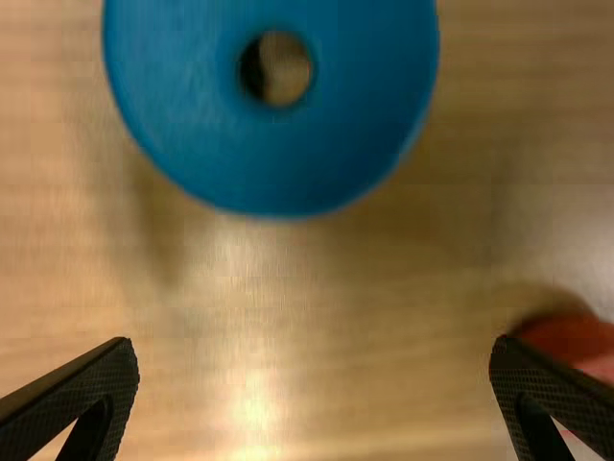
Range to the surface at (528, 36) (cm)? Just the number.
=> 8.6
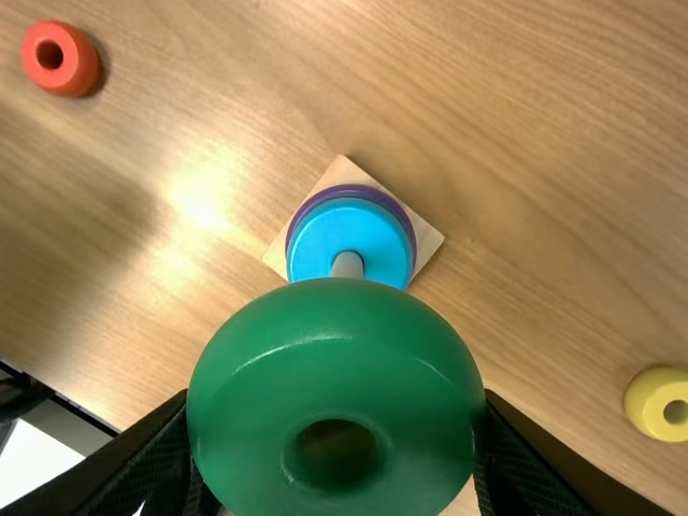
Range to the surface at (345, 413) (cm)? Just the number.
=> 7.1
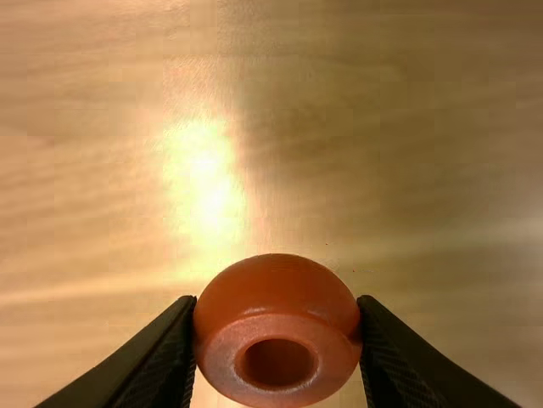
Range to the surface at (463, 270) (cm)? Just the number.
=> 18.3
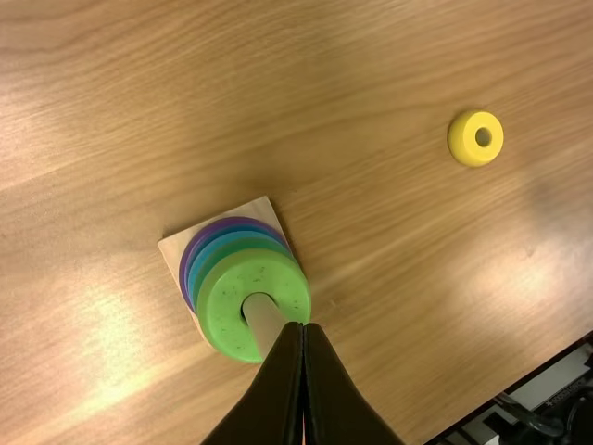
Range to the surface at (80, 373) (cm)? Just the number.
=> 25.4
